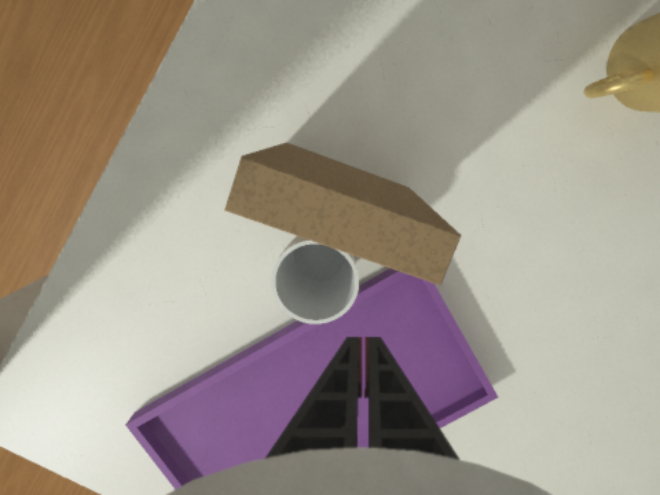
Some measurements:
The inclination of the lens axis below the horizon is 77 deg.
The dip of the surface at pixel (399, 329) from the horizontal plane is 0 deg.
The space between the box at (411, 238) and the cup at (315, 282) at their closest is 2.3 centimeters.
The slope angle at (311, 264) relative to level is 0 deg.
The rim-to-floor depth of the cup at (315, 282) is 8.5 centimeters.
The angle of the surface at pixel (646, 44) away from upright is 1 deg.
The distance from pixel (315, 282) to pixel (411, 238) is 22.4 centimeters.
